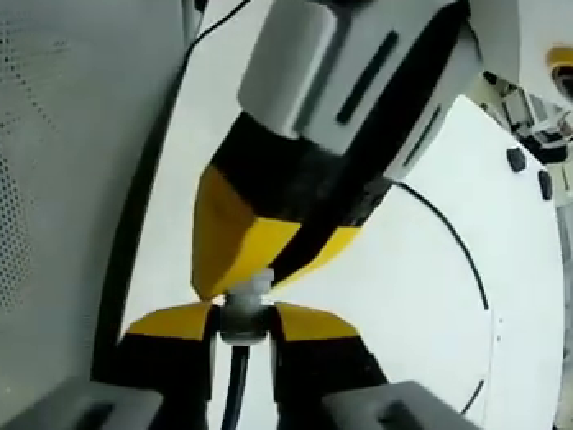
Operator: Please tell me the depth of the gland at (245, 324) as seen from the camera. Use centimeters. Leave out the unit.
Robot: 11.3
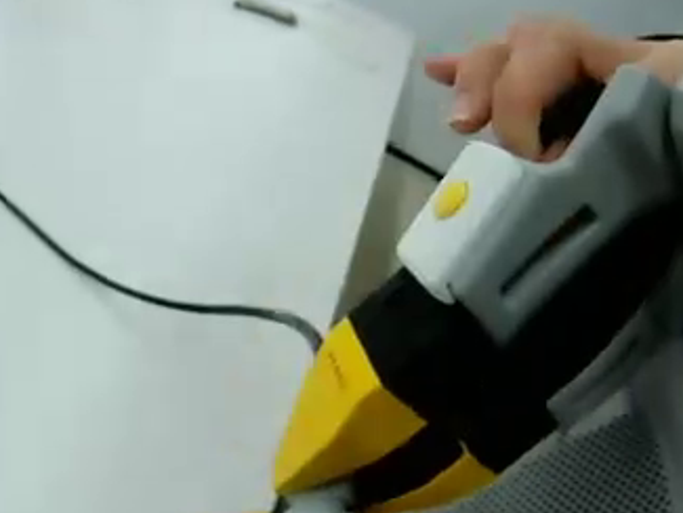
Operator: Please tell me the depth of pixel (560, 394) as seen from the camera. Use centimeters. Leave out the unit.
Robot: 10.1
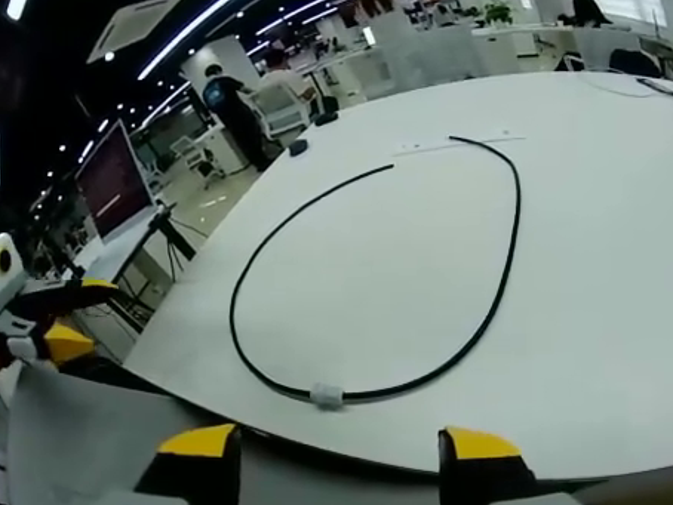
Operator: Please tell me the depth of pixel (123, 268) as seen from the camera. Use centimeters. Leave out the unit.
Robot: 51.1
